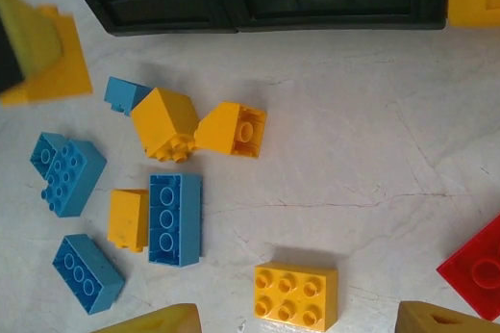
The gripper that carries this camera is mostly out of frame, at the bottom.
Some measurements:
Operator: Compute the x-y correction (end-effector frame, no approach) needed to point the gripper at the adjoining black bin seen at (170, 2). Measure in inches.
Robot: Left 3.2 in, up 2.7 in.
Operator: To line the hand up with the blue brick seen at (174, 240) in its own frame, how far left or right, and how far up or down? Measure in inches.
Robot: Left 3.3 in, down 3.1 in.
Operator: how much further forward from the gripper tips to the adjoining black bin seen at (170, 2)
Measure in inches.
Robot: About 7.9 in.
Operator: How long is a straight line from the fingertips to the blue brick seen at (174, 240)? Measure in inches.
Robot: About 7.4 in.
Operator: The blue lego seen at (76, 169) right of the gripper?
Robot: No.
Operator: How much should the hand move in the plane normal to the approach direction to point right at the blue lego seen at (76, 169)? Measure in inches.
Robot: Left 7.2 in, down 2.3 in.
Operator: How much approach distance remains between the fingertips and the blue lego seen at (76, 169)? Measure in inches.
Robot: About 8.7 in.
